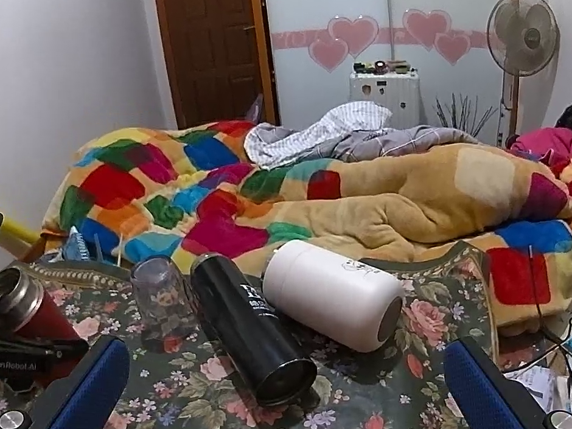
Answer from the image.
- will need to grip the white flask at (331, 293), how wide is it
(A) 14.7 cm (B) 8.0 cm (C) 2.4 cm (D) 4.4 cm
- (B) 8.0 cm
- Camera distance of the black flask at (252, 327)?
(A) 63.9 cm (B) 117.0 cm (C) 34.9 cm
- (C) 34.9 cm
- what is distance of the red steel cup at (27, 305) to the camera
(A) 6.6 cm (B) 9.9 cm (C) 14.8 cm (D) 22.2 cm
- (D) 22.2 cm
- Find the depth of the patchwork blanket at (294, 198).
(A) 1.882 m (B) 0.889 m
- (B) 0.889 m
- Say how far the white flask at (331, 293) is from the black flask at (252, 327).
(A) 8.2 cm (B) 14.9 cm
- (A) 8.2 cm
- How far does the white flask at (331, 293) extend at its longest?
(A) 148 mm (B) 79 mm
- (A) 148 mm
